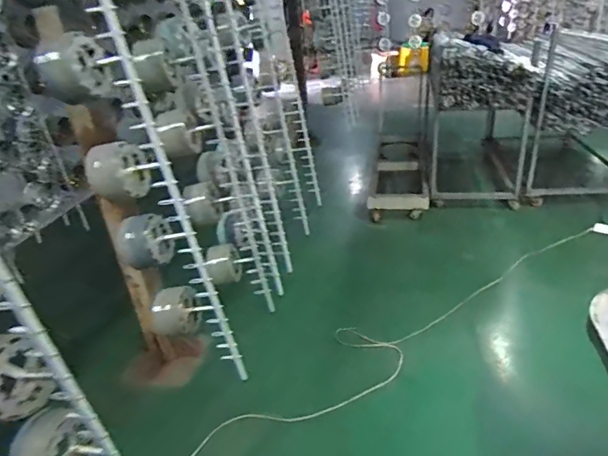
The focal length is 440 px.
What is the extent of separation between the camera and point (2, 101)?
1.761 meters

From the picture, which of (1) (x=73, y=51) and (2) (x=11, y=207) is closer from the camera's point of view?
(1) (x=73, y=51)

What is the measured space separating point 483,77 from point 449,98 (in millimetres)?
221

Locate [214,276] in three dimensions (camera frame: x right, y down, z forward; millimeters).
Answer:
(-286, 156, 1437)

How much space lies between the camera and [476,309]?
91.08 inches

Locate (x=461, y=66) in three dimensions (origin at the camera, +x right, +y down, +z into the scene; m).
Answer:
(0.927, -0.947, 2.520)

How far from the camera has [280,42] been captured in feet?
6.622

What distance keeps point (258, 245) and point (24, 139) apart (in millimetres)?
1154

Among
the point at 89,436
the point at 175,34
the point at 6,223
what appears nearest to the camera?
the point at 89,436

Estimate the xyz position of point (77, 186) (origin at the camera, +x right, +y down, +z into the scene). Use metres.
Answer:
(-1.074, -0.200, 2.149)

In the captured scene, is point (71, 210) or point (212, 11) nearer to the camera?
point (212, 11)

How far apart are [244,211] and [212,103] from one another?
357 millimetres

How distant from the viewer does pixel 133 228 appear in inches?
43.85

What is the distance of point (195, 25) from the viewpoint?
1.277 m

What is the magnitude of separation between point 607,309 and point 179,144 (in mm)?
1296

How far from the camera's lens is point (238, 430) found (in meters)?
1.856

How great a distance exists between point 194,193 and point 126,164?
15.98 inches

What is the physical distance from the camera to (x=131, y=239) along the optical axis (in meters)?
1.103

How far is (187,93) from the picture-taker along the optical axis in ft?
4.325

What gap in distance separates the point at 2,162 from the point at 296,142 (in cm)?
124.2

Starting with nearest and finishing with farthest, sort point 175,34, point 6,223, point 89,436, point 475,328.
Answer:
point 89,436 < point 175,34 < point 6,223 < point 475,328

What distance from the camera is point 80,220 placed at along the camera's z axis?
7.820 feet

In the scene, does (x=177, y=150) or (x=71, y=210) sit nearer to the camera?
(x=177, y=150)
